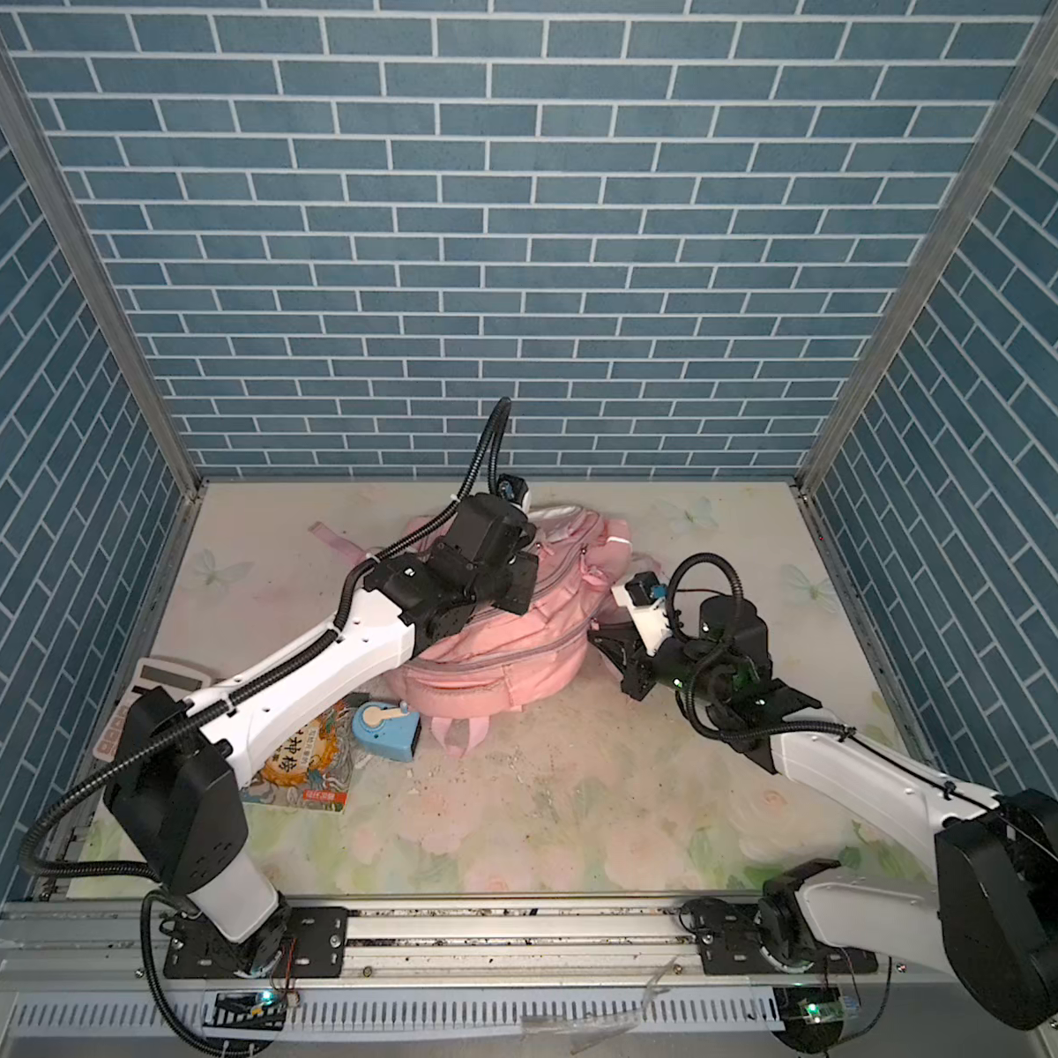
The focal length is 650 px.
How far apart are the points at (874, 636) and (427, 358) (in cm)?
87.8
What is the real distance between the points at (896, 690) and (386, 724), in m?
0.798
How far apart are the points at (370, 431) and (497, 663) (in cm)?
57.7
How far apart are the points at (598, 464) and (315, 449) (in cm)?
54.2
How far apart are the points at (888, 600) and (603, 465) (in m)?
0.528
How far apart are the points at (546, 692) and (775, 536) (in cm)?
61.5
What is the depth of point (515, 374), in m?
1.089
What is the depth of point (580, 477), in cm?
127.9
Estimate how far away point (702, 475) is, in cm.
128.9
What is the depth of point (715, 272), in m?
0.955
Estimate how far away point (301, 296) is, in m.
0.981
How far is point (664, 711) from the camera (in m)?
0.945
